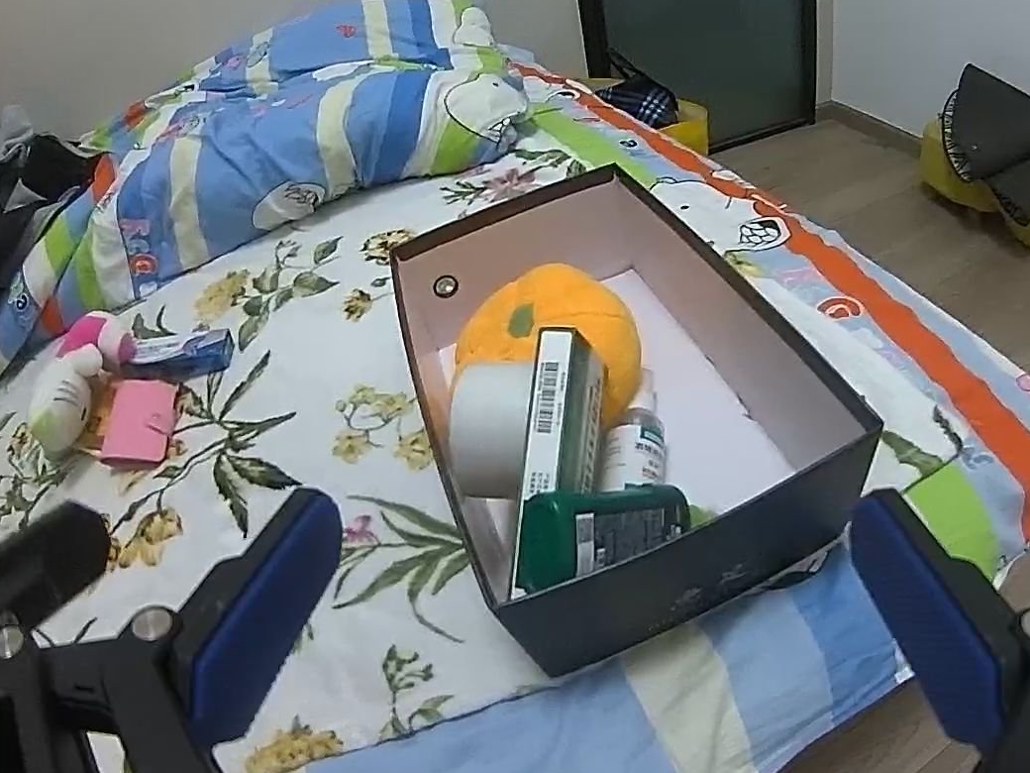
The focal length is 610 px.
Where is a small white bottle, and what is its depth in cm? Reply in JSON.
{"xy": [636, 444], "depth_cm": 37.8}
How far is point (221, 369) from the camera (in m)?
0.558
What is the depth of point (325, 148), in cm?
71.6
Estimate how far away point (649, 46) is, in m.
1.632
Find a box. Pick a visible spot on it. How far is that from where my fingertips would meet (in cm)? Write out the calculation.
Where the fingertips would meet: pixel (604, 485), depth ≈ 12.9 cm
Box: pixel (769, 435), depth ≈ 40.6 cm
Ahead = object depth - fingertip depth = 40.6 - 12.9 = 27.7 cm
Right of the fingertips ≈ 11.7 cm
Down from the fingertips ≈ 4.5 cm
Straight-line distance = √(ahead² + right² + down²) = √(27.7² + 11.7² + 4.5²) = 30.4 cm
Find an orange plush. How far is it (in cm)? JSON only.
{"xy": [554, 292], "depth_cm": 42.0}
